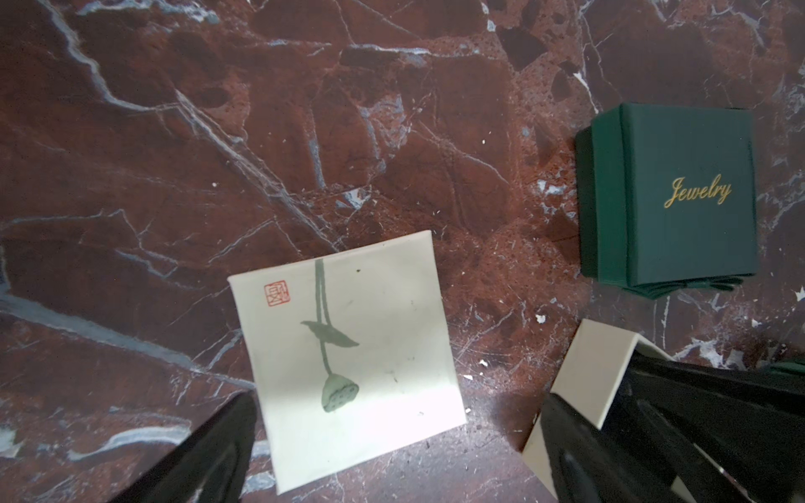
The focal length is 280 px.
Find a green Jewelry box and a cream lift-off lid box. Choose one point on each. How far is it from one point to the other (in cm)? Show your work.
Green Jewelry box: at (663, 161), depth: about 14.0 cm
Cream lift-off lid box: at (345, 323), depth: about 12.2 cm
Offset across the image: about 17.0 cm
Depth offset = 14.0 - 12.2 = 1.8 cm
Straight-line distance = sqrt(offset across the image^2 + depth offset^2) = sqrt(17.0^2 + 1.8^2) = 17.1 cm
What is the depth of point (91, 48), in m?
0.12
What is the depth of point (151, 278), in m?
0.13
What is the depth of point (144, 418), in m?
0.13
